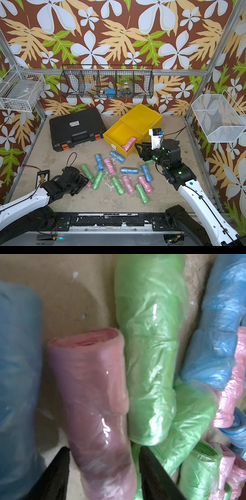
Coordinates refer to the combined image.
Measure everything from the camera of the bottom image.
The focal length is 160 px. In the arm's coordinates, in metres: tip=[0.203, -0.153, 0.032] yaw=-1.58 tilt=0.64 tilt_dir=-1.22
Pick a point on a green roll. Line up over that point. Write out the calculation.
Green roll: at (149, 335)
Spot straight below the gripper: (106, 456)
Offset right in the picture ~ 0.024 m
Offset up in the picture ~ 0.065 m
Picture right, in the arm's axes = (cos(yaw), sin(yaw)) = (cos(-1.58), sin(-1.58)) = (-0.009, -1.000)
Picture up, in the arm's axes = (-sin(yaw), cos(yaw)) = (1.000, -0.009)
Move = offset right * picture right + offset up * picture up = 0.024 * (-0.009, -1.000) + 0.065 * (1.000, -0.009) = (0.065, -0.025) m
Goal = tip + move = (0.203, -0.153) + (0.065, -0.025) = (0.268, -0.178) m
Distance to move = sqrt(0.065**2 + (-0.025)**2) = 0.070 m
Lined up already (within 0.02 m)? 0.070 >= 0.02, so no
